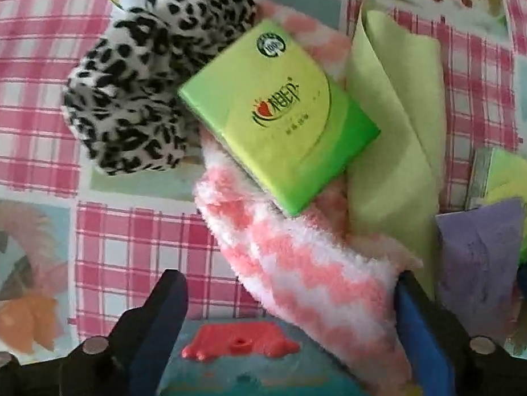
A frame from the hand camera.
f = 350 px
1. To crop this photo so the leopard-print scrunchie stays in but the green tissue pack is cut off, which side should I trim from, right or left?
Right
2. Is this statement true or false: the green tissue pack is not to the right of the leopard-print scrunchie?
False
